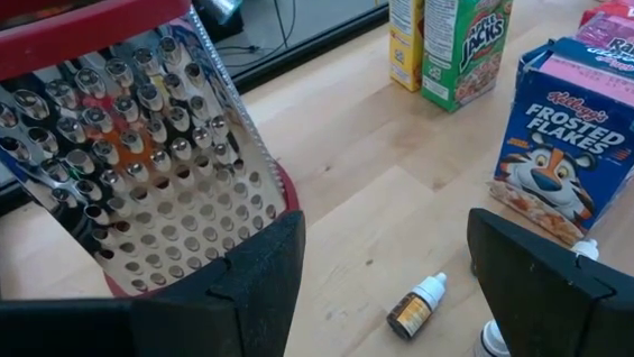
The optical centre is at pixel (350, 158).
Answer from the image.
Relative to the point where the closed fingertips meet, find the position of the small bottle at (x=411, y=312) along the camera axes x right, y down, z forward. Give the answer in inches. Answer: [1.0, 2.9, 4.3]
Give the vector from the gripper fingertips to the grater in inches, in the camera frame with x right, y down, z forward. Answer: [-4.9, -1.4, 2.7]
